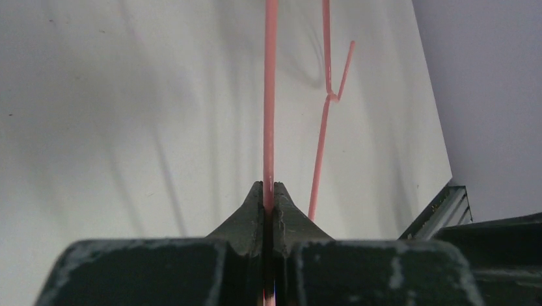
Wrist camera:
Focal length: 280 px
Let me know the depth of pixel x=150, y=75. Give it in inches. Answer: 6.9
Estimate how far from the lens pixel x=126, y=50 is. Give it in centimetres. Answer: 16.8
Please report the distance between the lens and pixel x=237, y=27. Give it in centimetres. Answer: 23.1
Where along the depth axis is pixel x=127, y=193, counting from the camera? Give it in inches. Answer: 6.2
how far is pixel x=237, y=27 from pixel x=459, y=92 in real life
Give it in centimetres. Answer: 54.3
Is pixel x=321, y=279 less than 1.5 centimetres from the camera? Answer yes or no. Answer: no
